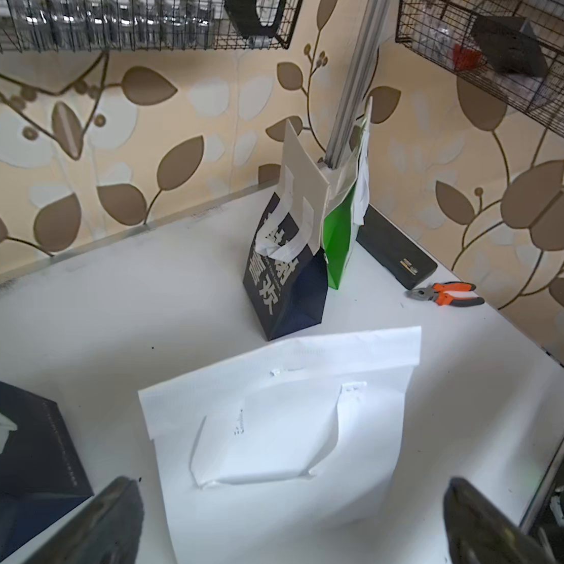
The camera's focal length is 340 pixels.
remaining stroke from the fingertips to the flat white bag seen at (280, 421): 153 millimeters
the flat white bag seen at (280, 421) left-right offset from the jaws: Left: 9 millimeters
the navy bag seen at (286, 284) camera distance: 450 millimeters
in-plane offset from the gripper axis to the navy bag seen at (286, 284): Left: 7 millimeters, then down: 95 millimeters
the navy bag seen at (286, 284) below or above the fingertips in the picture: Above
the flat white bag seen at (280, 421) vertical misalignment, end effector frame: Down: 127 millimeters
